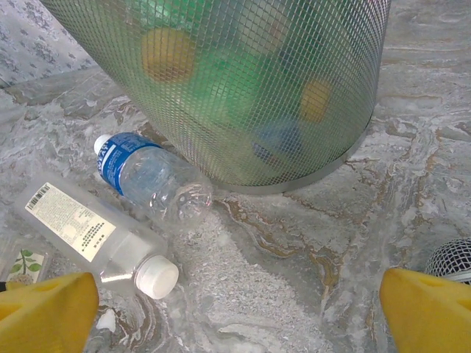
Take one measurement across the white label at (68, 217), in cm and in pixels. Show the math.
Actual size ≈ 3.3 cm
Edges: (57, 234), (80, 203)
Size in the image = √((80 − 57)² + (234 − 203)²) = 39 px
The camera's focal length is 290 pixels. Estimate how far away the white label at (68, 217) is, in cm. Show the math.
Depth = focal length × actual size / size in the image = 290 × 3.3 / 39 = 24.5 cm
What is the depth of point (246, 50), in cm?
14.2
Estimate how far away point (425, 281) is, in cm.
8.1
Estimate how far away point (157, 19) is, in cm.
12.9
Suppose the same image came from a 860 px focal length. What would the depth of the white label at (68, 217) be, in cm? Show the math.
Depth = focal length × actual size / size in the image = 860 × 3.3 / 39 = 72.8 cm
